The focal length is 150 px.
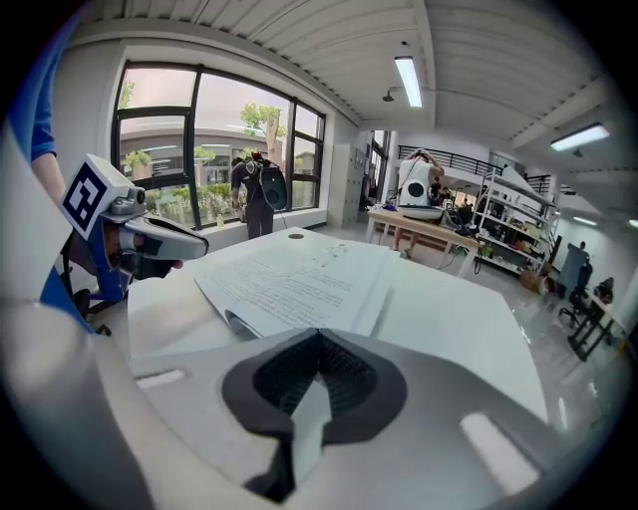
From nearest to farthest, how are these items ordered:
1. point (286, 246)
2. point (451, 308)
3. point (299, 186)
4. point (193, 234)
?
point (193, 234)
point (451, 308)
point (286, 246)
point (299, 186)

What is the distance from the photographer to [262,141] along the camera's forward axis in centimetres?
206.8

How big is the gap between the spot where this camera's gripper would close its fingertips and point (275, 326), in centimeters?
8.4

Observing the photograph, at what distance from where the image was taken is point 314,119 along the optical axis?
262.3cm

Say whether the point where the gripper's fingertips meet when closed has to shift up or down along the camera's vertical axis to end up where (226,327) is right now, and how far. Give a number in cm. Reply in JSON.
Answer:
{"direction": "down", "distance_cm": 3.8}

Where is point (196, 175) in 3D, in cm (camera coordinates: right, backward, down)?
(-162.5, -152.1, -107.5)

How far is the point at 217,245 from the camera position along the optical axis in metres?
1.822

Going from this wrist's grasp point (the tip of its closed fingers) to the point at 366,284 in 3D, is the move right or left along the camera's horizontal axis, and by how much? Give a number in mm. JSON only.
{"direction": "right", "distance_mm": 92}

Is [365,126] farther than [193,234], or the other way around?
[365,126]

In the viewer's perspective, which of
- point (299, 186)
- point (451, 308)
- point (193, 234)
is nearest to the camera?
point (193, 234)

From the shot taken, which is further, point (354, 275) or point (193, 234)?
point (354, 275)

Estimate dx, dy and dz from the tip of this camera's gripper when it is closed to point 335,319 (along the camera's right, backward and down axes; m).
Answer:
(0.028, -0.081, 0.030)

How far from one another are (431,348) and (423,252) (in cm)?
310.7

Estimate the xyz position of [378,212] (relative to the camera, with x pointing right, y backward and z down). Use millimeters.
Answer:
(530, -1266, -394)

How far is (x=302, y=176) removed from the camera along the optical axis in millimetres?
3003

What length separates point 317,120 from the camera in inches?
105.66

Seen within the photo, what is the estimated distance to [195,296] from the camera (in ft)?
0.664

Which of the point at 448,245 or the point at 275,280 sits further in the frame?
the point at 448,245

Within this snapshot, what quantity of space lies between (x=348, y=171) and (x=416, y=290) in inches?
130.22

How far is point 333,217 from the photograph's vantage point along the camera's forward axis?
3.494 metres

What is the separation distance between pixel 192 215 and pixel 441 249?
14.694ft

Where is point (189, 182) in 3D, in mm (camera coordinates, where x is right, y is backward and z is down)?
(-1629, -1427, -931)

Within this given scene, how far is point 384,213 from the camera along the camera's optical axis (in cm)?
125.7

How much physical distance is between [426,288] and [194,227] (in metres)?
2.462

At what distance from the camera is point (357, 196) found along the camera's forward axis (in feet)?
11.799

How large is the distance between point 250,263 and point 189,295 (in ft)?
0.442

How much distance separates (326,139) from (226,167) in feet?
7.451
